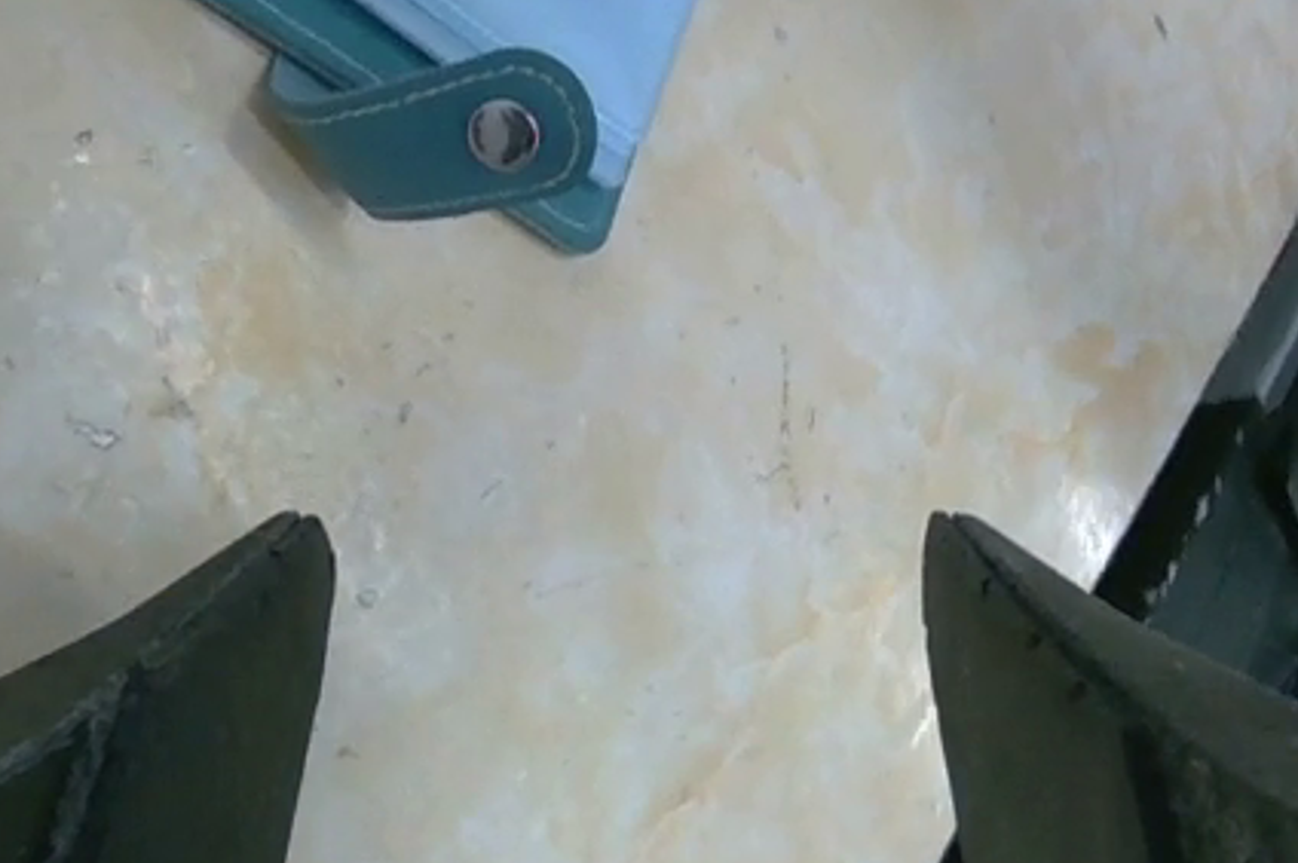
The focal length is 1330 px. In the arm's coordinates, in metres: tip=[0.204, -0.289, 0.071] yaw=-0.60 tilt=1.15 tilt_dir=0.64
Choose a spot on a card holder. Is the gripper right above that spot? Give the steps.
Card holder: pixel (451, 133)
Where the gripper would land: (369, 561)
Offset right in the picture ≈ -0.007 m, after correcting for the viewing angle (in raw pixels, the point is right of the landing spot)
Offset up in the picture ≈ 0.056 m
Picture right, in the arm's axes = (cos(yaw), sin(yaw)) = (cos(-0.60), sin(-0.60)) = (0.825, -0.565)
Picture up, in the arm's axes = (-sin(yaw), cos(yaw)) = (0.565, 0.825)
Move = offset right × picture right + offset up × picture up = -0.007 × (0.825, -0.565) + 0.056 × (0.565, 0.825) = (0.026, 0.050) m
Goal = tip + move = (0.204, -0.289) + (0.026, 0.050) = (0.230, -0.239) m
Distance to move = √(0.026² + 0.050²) = 0.056 m
Lined up (within 0.02 m)? 0.056 ≥ 0.02, so no
